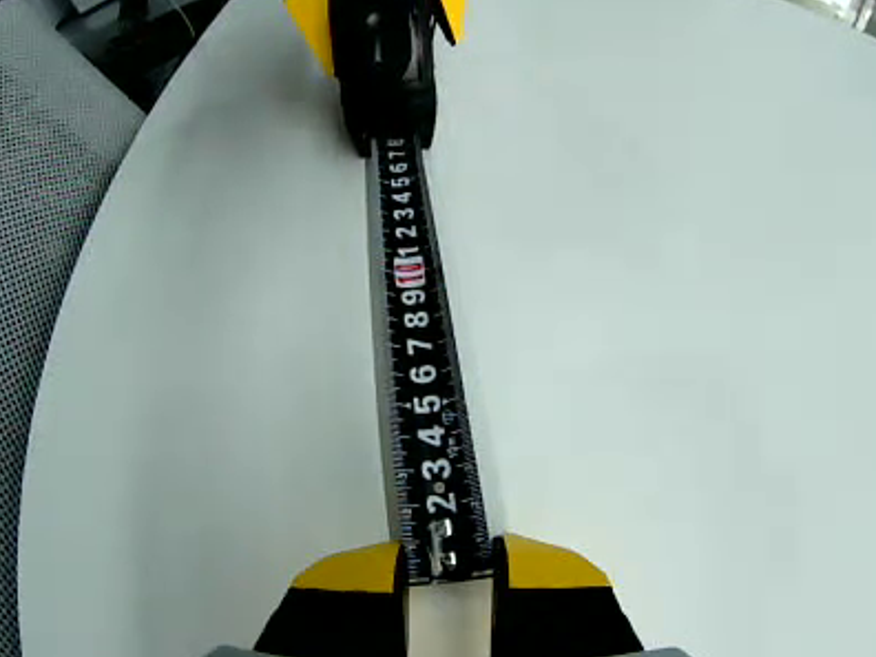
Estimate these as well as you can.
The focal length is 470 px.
From the viewpoint of this photo, the black tape measure at [443, 534] is 0.114 m away.
Measured across, the black tape measure at [443, 534] comes to 0.024 m.
